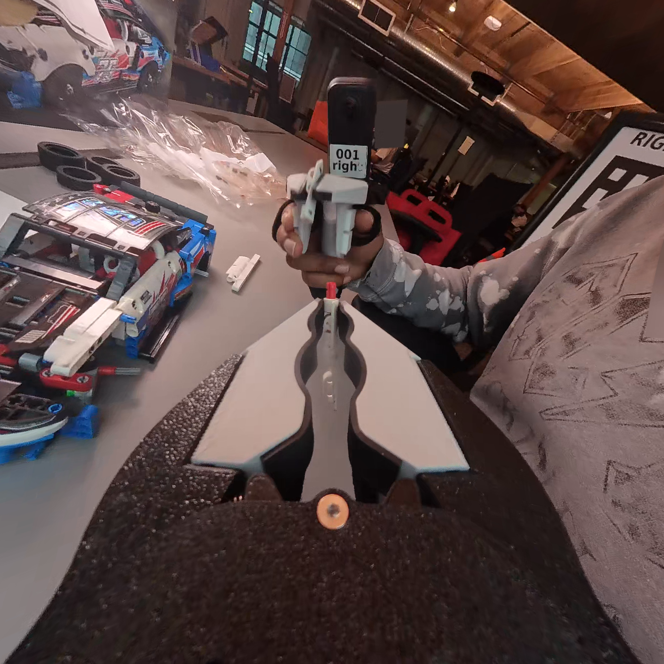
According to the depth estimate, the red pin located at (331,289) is 13.9 cm from the camera.
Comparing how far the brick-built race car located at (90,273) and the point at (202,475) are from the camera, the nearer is the point at (202,475).
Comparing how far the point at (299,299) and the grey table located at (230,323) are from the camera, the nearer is the grey table located at (230,323).
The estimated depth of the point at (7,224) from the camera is 17.5 cm.
